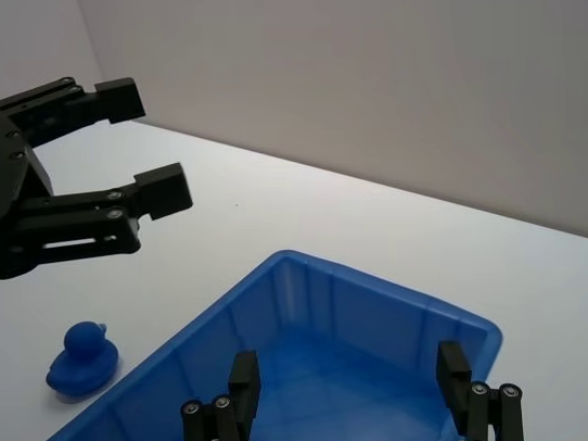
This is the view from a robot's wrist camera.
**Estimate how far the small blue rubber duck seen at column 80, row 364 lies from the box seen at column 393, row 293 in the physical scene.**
0.236 m.

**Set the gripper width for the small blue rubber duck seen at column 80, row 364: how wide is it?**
0.042 m.

